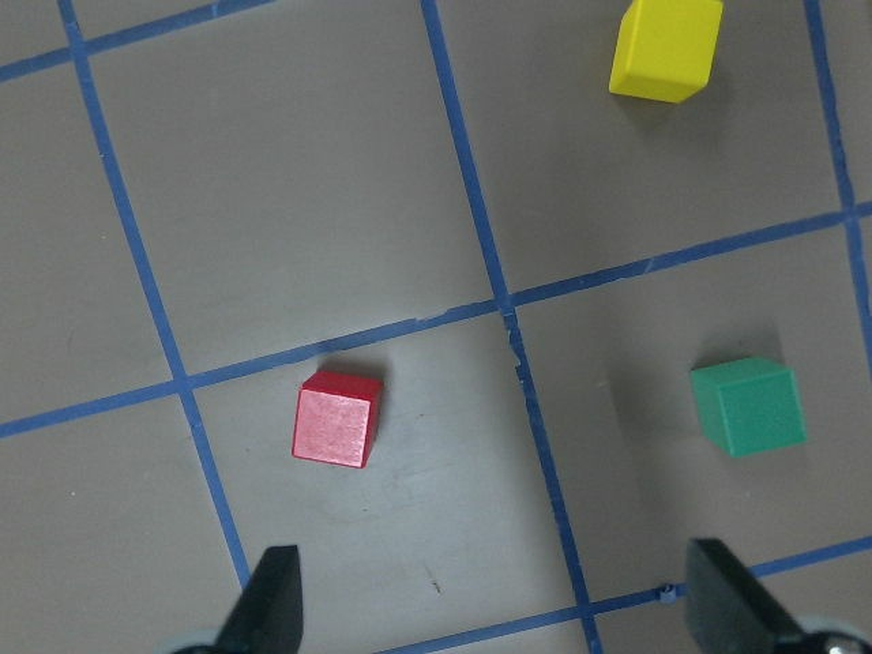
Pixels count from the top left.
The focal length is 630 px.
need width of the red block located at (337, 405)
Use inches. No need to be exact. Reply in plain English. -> From the image, the width of the red block located at (337, 405) is estimated at 2 inches.
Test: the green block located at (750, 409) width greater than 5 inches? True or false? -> false
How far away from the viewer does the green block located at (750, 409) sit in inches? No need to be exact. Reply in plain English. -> From the viewpoint of this photo, the green block located at (750, 409) is 15 inches away.
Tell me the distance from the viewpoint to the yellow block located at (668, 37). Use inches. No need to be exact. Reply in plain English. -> From the viewpoint of this photo, the yellow block located at (668, 37) is 14 inches away.
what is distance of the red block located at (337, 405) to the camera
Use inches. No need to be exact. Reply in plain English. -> The z-distance from the camera to the red block located at (337, 405) is 16 inches.
